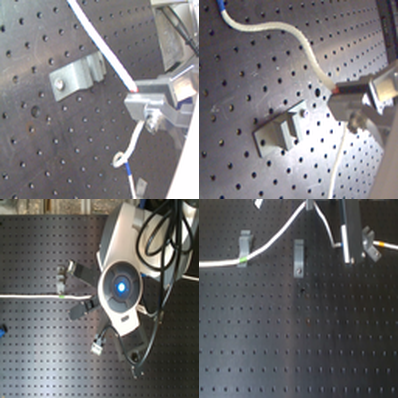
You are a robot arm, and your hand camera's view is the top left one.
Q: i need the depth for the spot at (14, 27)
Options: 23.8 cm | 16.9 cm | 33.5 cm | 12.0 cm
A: 16.9 cm
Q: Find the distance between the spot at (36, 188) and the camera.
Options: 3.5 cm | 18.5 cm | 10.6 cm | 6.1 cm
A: 18.5 cm
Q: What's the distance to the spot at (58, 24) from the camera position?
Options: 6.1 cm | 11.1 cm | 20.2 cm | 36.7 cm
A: 20.2 cm
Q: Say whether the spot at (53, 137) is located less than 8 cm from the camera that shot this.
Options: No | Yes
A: No
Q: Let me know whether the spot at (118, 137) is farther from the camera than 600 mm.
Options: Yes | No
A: No
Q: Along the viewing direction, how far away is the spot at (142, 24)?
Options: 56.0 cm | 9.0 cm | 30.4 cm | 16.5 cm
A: 30.4 cm
